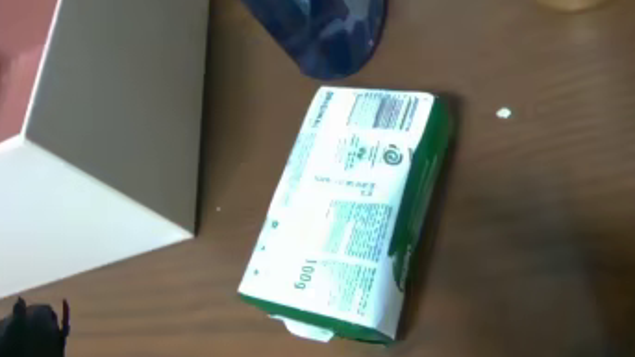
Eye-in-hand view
The range from the camera to pixel (315, 265) is 203mm.
The range from the camera to pixel (491, 82) is 234mm.
The range from the camera to pixel (241, 76) is 311mm.
The range from the camera to pixel (62, 291) is 304mm.
The range from the camera to pixel (334, 228) is 206mm.
The range from the camera to pixel (182, 17) is 322mm.
A string stretched from pixel (160, 147) to pixel (182, 17) would measure 88mm.
